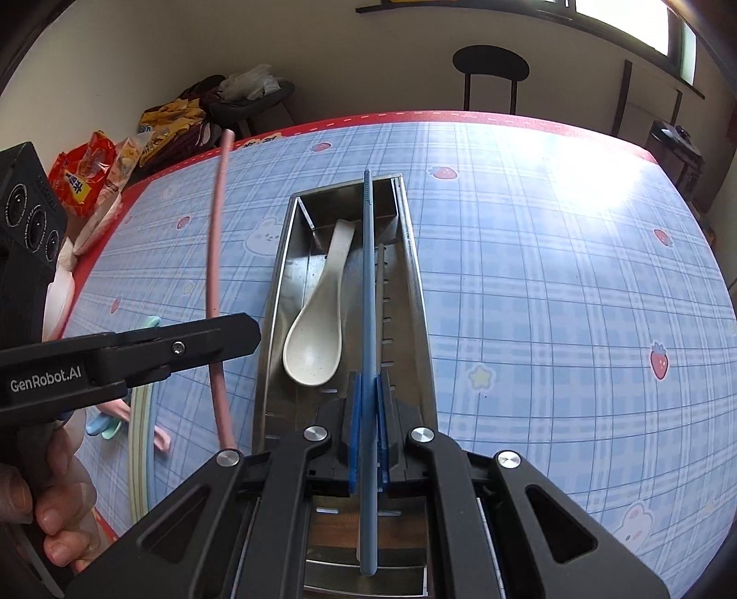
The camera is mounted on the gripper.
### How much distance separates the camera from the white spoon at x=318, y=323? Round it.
19 cm.

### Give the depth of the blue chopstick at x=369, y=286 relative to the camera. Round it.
14 cm.

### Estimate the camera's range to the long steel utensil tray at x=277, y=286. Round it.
18 cm.

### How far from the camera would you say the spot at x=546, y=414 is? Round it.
14 cm.

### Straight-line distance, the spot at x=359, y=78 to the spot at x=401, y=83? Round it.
16 cm.

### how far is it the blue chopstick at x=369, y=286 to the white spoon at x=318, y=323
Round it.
6 cm.

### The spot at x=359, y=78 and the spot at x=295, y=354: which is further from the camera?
The spot at x=359, y=78.

